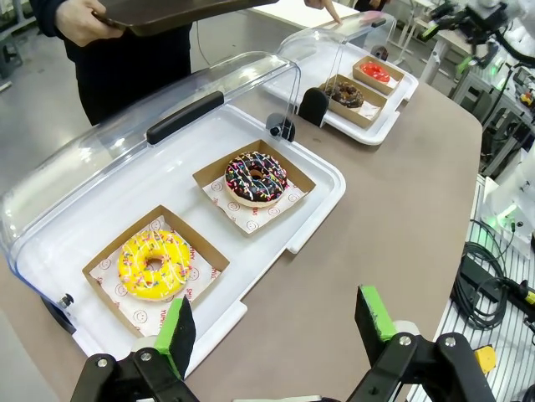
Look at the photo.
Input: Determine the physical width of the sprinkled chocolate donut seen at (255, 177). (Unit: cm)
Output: Close to 9.0 centimetres.
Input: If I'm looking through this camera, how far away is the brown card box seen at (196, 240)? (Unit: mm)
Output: The brown card box seen at (196, 240) sits about 386 millimetres away.
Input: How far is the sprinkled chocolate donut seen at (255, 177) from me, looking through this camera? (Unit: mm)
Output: Around 451 millimetres.
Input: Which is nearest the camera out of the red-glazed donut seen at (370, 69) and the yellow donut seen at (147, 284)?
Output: I'd say the yellow donut.
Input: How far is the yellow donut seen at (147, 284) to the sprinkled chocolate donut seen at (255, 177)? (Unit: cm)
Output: Roughly 21.9 centimetres in a straight line.
